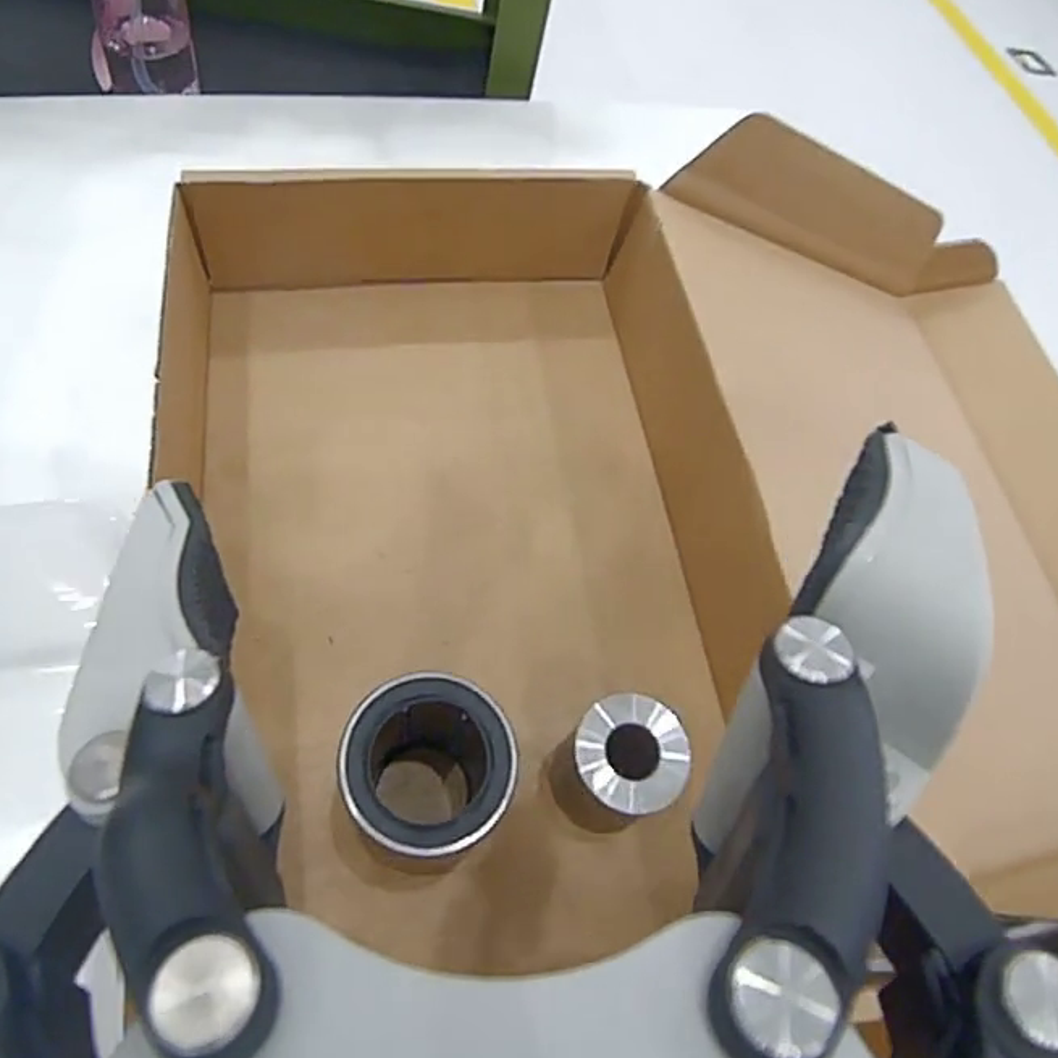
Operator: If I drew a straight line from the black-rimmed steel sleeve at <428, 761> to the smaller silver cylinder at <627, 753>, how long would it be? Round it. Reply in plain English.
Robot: The vector from the black-rimmed steel sleeve at <428, 761> to the smaller silver cylinder at <627, 753> has a length of 7 centimetres.
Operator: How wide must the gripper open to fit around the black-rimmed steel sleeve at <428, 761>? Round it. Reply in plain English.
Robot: A grasp on the black-rimmed steel sleeve at <428, 761> requires a jaw opening of about 5 centimetres.
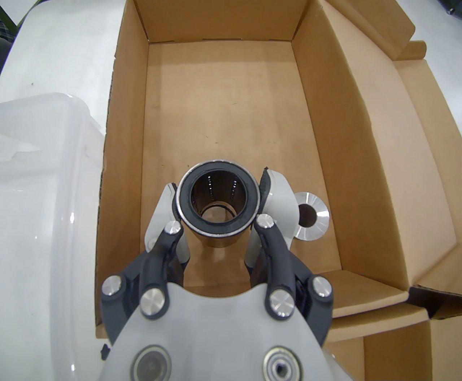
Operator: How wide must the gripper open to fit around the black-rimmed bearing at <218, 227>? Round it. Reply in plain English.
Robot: A grasp on the black-rimmed bearing at <218, 227> requires a jaw opening of about 5 centimetres.
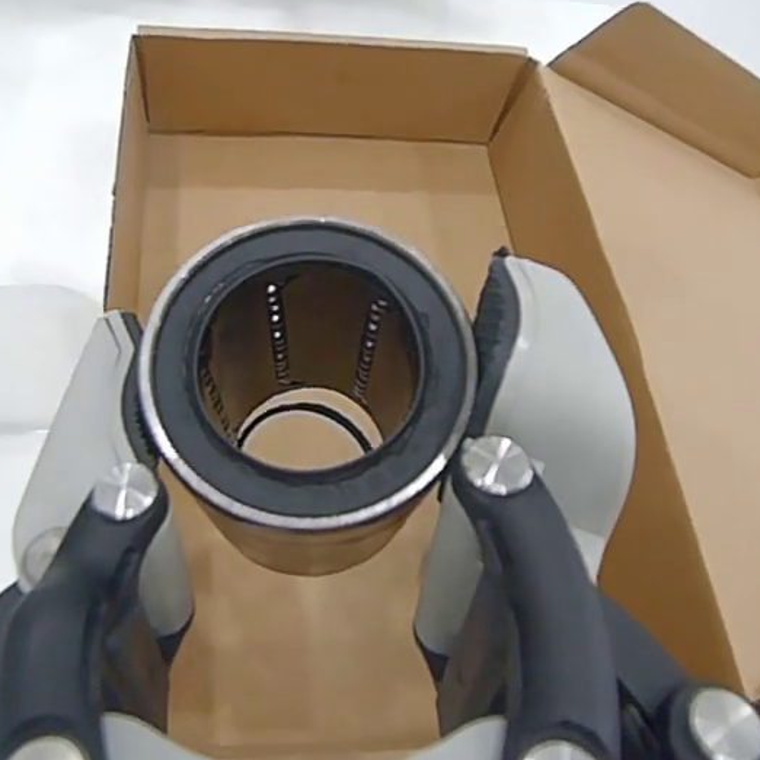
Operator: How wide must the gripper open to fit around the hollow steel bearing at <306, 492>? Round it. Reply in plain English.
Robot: A grasp on the hollow steel bearing at <306, 492> requires a jaw opening of about 5 centimetres.
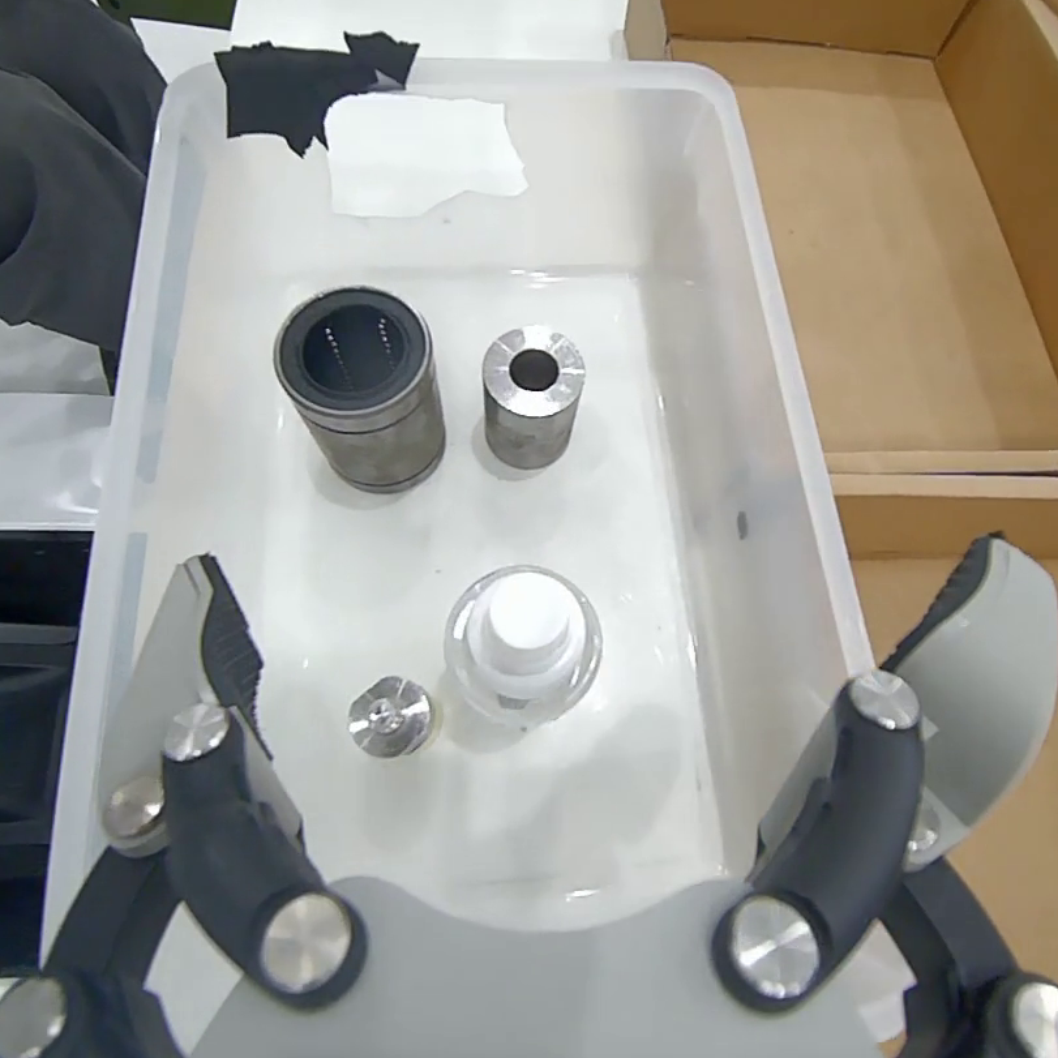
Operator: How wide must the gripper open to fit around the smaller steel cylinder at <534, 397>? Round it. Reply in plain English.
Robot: A grasp on the smaller steel cylinder at <534, 397> requires a jaw opening of about 4 centimetres.
